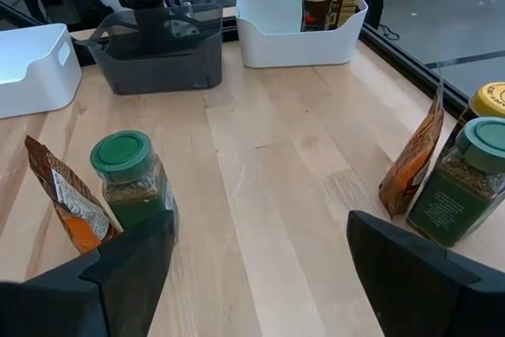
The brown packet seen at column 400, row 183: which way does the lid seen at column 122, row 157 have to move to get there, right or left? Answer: right
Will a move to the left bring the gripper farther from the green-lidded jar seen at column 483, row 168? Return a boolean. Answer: True
